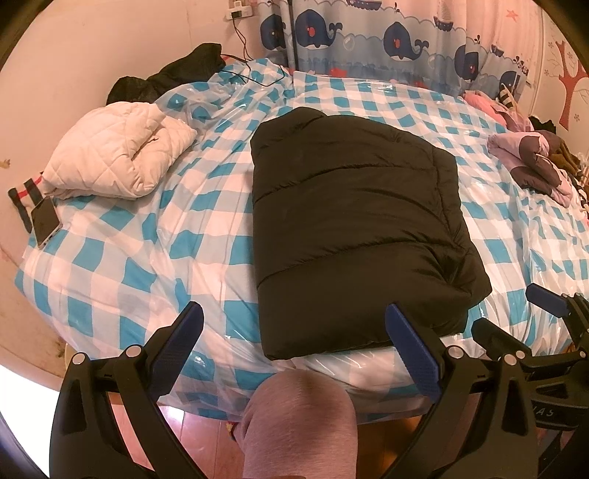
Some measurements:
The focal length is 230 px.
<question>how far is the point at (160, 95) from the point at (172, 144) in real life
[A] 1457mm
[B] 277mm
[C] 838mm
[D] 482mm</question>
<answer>B</answer>
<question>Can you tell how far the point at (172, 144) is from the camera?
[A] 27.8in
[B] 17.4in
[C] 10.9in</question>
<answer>B</answer>
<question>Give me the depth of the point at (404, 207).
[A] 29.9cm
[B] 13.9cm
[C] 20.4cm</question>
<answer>C</answer>
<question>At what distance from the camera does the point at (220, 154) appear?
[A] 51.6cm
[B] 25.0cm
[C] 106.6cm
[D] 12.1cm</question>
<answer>A</answer>
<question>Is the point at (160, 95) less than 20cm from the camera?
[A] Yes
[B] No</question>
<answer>B</answer>
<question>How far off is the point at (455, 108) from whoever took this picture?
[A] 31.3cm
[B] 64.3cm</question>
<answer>B</answer>
